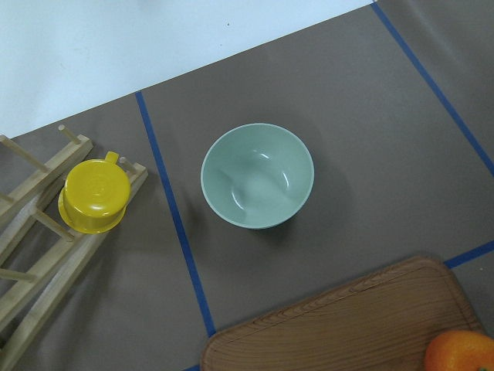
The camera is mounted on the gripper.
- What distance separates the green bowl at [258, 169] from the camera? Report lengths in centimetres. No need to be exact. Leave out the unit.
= 48
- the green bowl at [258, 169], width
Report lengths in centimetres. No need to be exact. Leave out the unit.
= 13
